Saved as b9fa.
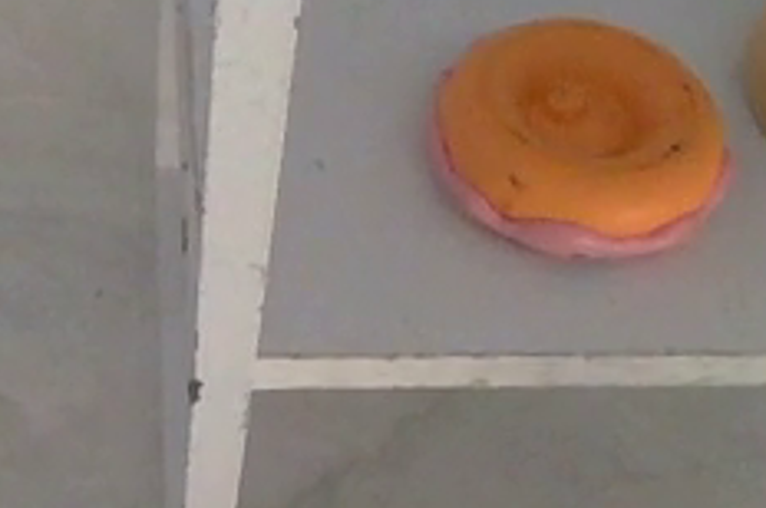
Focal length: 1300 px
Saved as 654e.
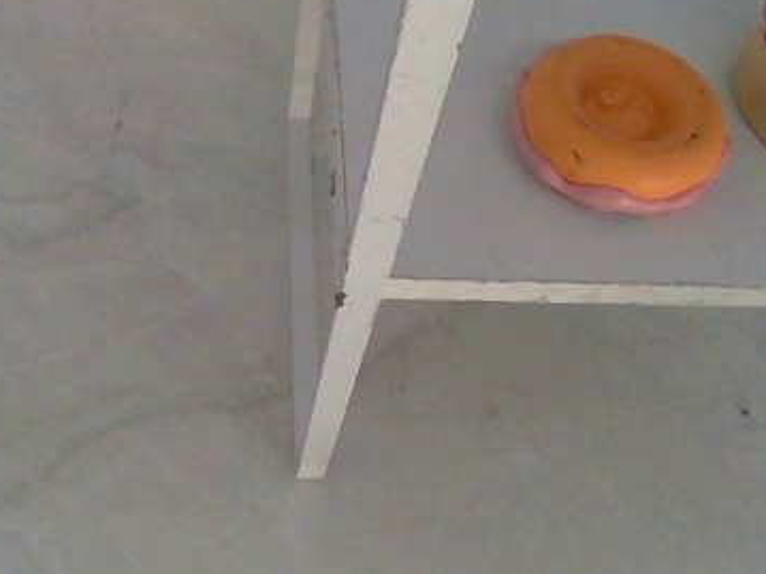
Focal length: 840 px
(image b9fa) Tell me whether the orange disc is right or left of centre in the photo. right
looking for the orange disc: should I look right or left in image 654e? right
